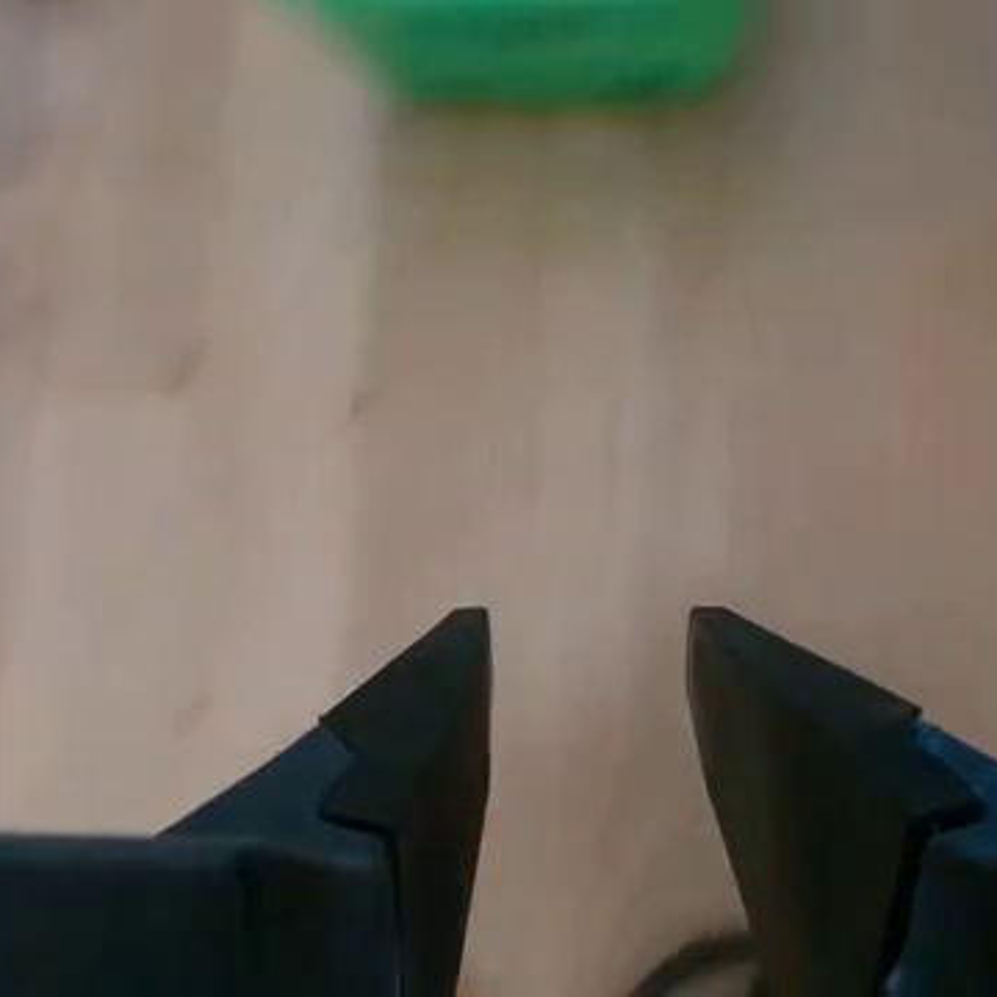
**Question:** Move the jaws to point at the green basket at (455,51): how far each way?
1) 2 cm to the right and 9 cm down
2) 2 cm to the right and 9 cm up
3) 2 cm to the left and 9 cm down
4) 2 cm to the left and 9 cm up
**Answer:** 4) 2 cm to the left and 9 cm up

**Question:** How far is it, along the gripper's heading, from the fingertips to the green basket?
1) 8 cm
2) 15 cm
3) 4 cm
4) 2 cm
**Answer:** 2) 15 cm

